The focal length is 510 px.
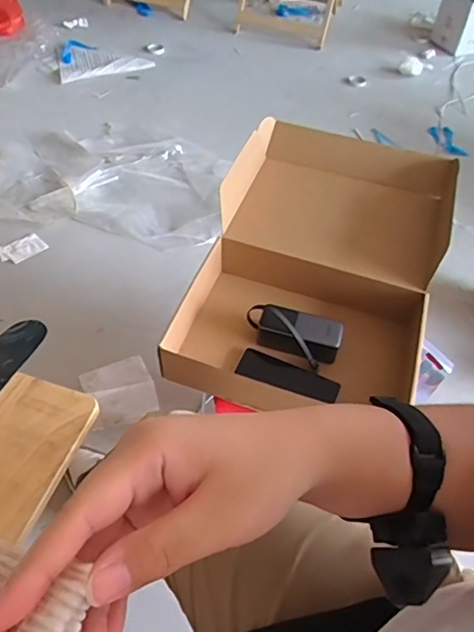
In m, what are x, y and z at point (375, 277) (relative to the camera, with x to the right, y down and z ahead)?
(0.245, -0.067, 0.903)

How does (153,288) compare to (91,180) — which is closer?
(153,288)

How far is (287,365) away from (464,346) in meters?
0.985

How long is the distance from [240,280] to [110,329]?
617 mm

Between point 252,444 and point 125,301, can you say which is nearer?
point 252,444

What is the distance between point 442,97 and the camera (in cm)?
204.2

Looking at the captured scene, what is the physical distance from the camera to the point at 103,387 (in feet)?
4.272

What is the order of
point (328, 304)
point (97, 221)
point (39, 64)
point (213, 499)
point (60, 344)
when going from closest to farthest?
point (213, 499) < point (328, 304) < point (60, 344) < point (97, 221) < point (39, 64)

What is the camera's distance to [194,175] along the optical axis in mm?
1880

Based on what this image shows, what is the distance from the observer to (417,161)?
1012 mm

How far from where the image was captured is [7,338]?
0.745 meters

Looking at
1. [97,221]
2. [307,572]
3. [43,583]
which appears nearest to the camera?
[43,583]

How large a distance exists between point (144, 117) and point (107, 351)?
1.300m

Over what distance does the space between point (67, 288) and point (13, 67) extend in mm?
1581

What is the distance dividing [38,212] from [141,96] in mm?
876

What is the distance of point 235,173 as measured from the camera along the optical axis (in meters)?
0.937

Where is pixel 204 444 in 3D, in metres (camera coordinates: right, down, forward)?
(-0.015, 0.060, 0.238)

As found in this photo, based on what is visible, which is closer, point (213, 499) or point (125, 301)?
point (213, 499)

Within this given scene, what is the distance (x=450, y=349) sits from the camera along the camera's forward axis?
162.9 cm

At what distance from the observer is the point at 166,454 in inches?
9.06

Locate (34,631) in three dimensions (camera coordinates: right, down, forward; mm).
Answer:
(-82, 128, 207)

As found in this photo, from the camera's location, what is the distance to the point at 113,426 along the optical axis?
126.1cm

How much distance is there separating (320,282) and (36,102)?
190.6 cm
